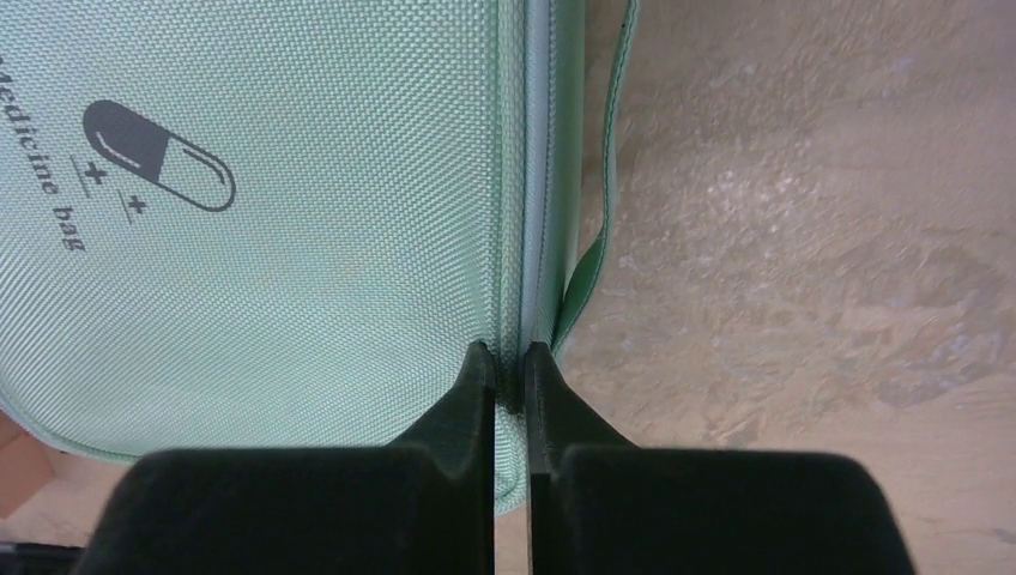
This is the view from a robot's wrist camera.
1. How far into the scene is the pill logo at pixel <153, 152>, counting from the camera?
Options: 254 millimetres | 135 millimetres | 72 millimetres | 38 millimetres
135 millimetres
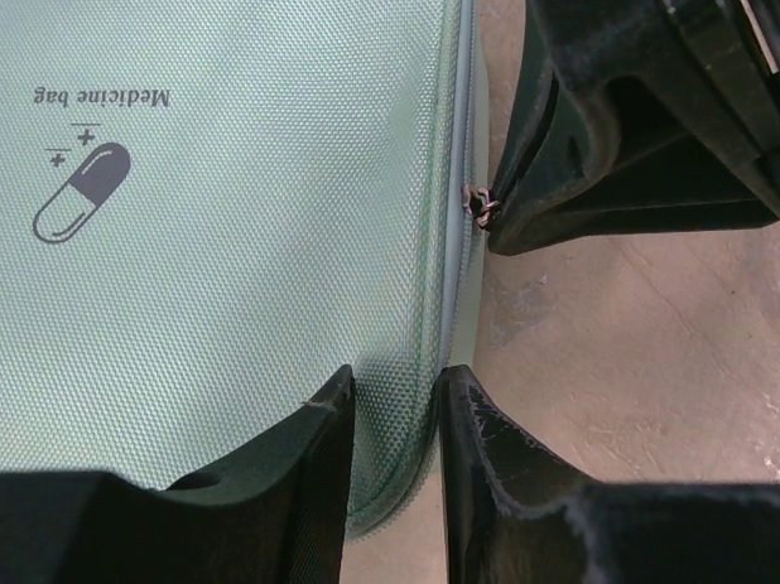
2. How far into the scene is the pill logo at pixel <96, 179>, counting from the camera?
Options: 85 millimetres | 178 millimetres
178 millimetres
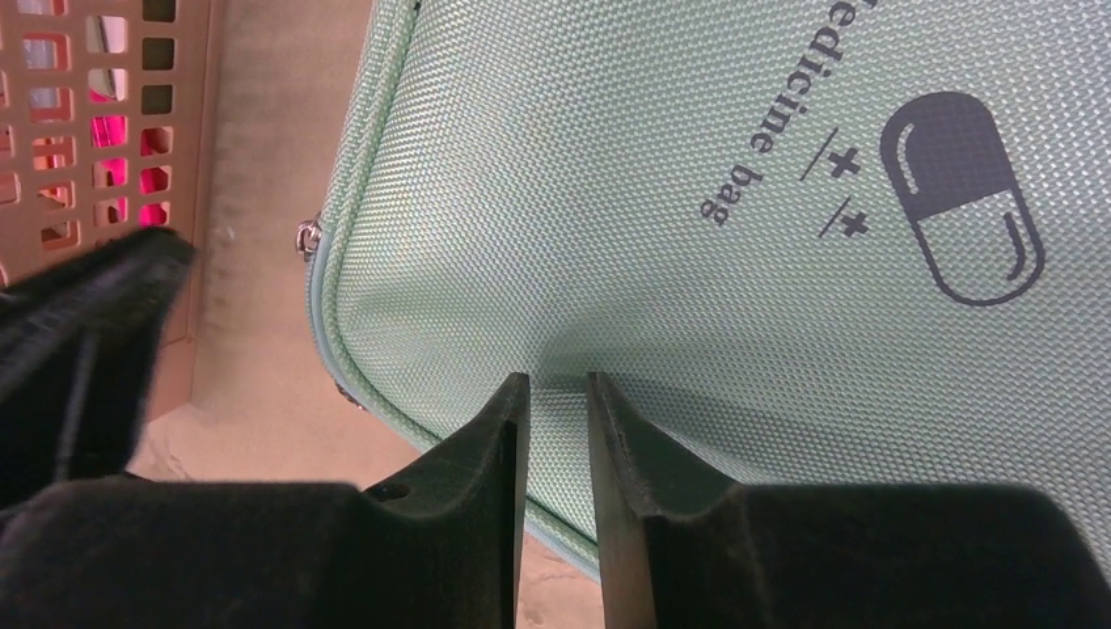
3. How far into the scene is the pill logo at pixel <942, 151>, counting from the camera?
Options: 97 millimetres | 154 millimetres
97 millimetres
